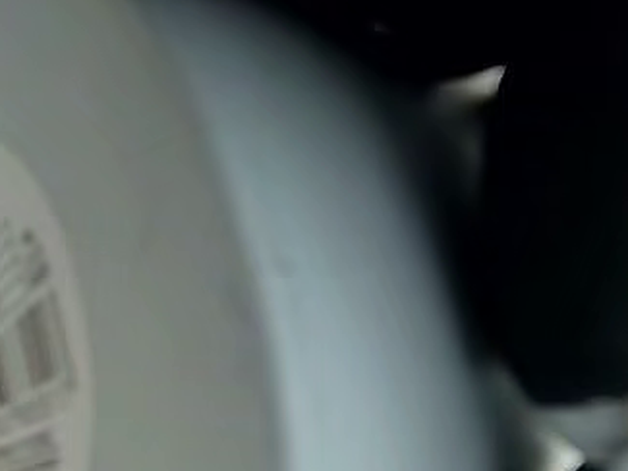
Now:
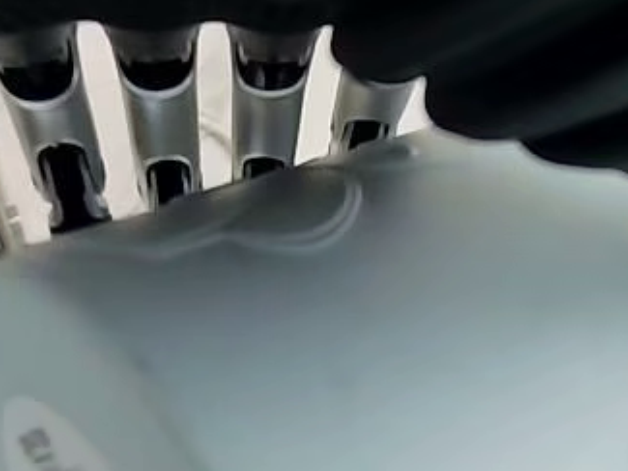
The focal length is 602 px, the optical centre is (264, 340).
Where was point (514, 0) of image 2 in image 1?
on the gripper
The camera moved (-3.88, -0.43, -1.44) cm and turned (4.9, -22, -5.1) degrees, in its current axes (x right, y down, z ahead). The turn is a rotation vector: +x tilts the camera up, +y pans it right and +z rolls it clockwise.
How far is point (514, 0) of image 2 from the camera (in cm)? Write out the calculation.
In image 1: it moves with the camera, so can't triangulate
Estimated depth: about 5.3 cm
